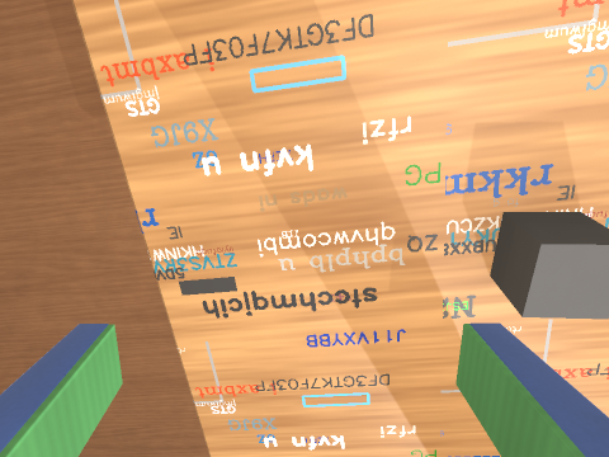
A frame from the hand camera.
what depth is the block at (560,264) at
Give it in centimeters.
approximately 18.7 centimeters
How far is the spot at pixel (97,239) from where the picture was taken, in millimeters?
approximately 1096 millimeters
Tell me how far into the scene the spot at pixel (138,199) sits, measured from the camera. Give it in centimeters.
approximately 21.9 centimeters
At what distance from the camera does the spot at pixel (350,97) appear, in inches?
approximately 7.7 inches
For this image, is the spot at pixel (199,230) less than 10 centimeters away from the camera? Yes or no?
no
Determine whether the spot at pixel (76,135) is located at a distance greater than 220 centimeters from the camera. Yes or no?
no
